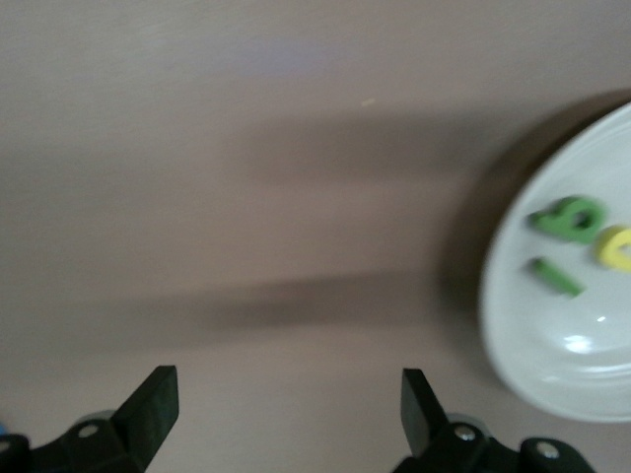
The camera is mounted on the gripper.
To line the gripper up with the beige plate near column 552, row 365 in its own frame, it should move 15.8cm to the right and 2.8cm down.
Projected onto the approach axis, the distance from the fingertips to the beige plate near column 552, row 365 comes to 6.9cm.
